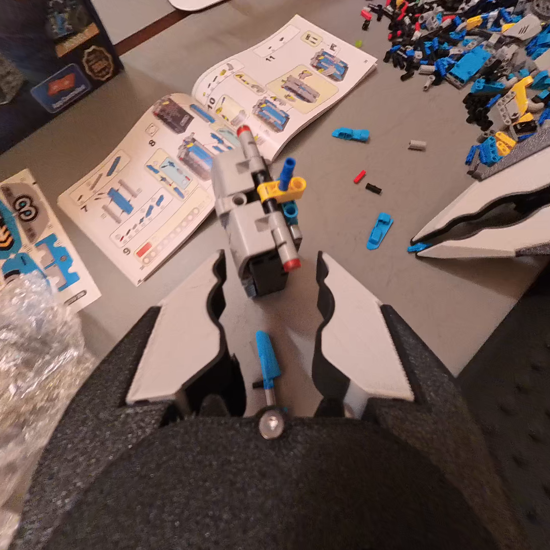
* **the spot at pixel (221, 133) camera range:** 0.232 m
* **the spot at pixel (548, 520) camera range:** 0.154 m
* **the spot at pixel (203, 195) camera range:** 0.221 m
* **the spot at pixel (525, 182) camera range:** 0.165 m
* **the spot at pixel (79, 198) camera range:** 0.230 m
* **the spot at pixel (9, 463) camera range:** 0.157 m
